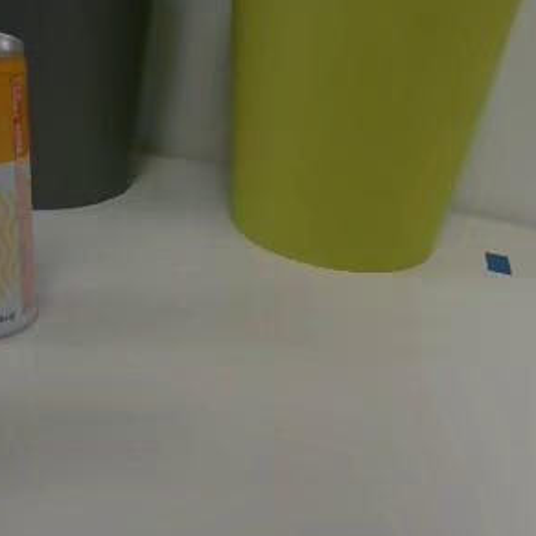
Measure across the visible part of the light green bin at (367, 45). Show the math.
True size: about 16.6 cm
Edges: (232, 38), (483, 100)
Apparent size = sqrt((483 - 232)^2 + (100 - 38)^2) = 259 px
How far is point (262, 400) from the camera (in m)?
0.35
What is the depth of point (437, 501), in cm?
31.5
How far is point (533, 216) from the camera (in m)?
0.66
